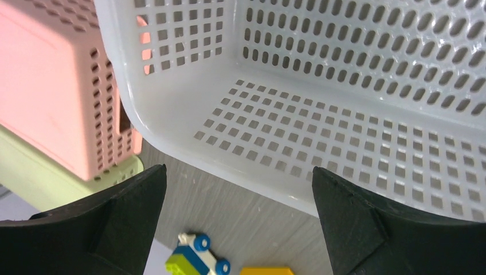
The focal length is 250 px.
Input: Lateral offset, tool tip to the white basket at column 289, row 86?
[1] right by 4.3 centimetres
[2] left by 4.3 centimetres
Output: 1
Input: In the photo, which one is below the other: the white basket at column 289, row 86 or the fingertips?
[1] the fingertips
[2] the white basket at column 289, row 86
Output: 1
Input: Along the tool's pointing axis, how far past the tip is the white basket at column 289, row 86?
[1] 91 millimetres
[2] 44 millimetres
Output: 1
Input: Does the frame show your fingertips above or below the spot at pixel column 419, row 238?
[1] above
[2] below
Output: 1
